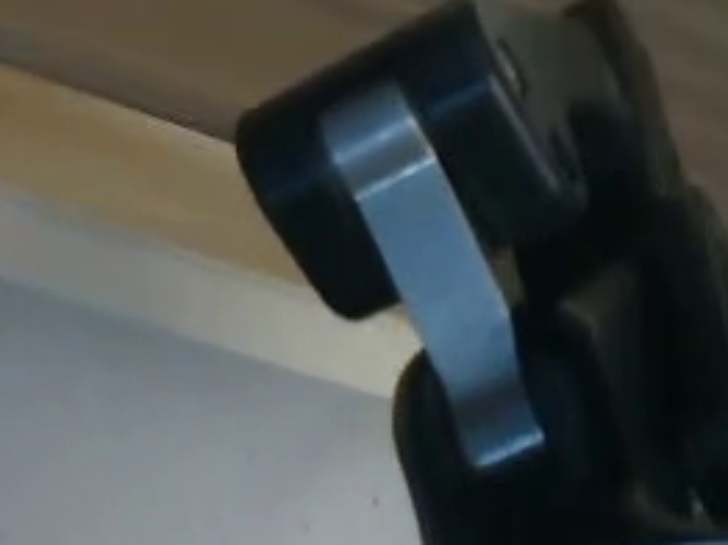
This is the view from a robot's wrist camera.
the point at (229, 396) or the point at (140, 229) farther away	The point at (229, 396)
nearest to cam (the point at (20, 215)|the point at (31, 307))	The point at (20, 215)
which farther the point at (9, 298) or the point at (368, 371)	The point at (9, 298)
camera range to the point at (165, 348)	530 mm
real distance the point at (165, 348) to the point at (31, 307)	45 mm
